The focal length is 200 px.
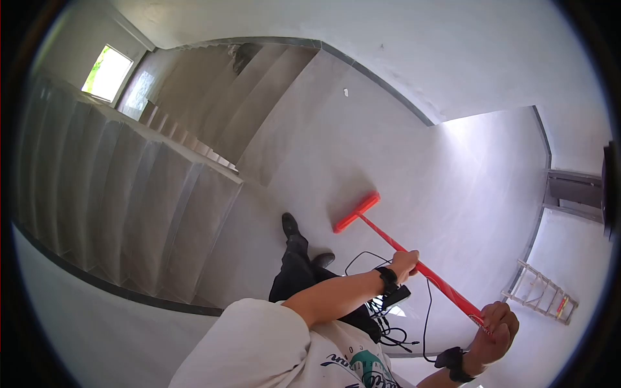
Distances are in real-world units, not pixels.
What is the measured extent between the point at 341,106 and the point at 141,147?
3.929 feet

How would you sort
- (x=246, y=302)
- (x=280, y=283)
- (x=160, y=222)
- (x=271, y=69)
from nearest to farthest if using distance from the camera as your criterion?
(x=246, y=302) → (x=280, y=283) → (x=160, y=222) → (x=271, y=69)

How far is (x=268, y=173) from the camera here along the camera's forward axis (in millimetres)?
1224

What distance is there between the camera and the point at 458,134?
1.465 m

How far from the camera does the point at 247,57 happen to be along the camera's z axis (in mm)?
1432

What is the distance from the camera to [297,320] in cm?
26.1

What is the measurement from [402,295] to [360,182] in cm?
96.0

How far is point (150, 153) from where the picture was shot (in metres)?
0.747

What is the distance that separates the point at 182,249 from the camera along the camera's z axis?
1.023 metres

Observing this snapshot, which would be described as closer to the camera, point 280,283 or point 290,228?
point 280,283

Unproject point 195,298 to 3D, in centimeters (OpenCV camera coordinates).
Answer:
(-90.3, 80.4, 115.6)

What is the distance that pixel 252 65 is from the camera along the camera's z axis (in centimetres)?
125.3

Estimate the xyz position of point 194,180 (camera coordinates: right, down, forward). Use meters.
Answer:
(-0.673, -0.069, 0.975)

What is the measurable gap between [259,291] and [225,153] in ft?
3.526

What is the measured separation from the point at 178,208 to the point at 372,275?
1040 millimetres

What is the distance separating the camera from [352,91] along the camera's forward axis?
1.221 meters

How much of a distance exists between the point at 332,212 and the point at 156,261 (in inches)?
47.44

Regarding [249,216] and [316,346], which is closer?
[316,346]

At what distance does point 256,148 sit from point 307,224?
1.947 ft

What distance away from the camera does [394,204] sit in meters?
1.395

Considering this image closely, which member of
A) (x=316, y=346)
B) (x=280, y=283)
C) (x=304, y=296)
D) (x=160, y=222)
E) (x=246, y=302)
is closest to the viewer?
(x=316, y=346)

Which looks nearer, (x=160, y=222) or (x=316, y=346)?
(x=316, y=346)

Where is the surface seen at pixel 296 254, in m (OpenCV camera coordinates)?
(-0.072, 0.251, 0.784)
